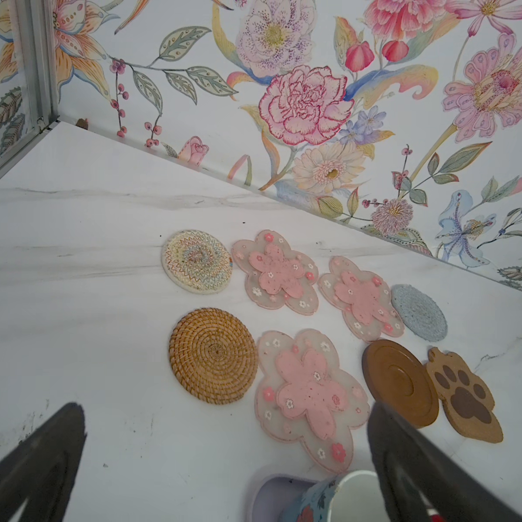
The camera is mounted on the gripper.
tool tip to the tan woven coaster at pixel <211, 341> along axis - 8 in
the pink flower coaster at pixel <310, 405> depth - 14 in
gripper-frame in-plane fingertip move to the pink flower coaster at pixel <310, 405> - right: 4 in, then down: 8 in
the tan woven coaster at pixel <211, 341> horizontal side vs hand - left
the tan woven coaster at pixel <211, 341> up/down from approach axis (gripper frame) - down: 6 in
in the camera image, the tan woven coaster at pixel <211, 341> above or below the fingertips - above
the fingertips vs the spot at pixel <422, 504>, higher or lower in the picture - higher
